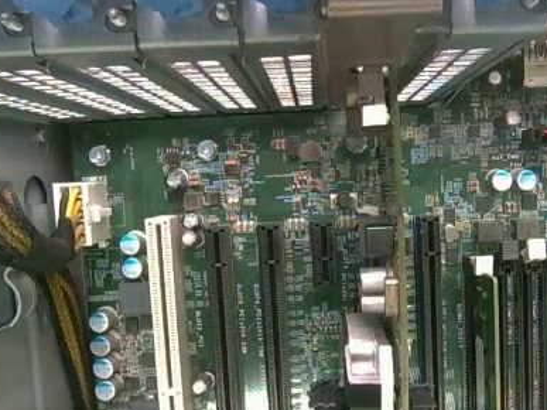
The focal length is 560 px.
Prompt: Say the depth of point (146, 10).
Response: ~11.2 cm.

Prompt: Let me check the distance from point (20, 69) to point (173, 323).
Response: ~11.5 cm.

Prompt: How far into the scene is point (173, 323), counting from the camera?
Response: ~21.5 cm.

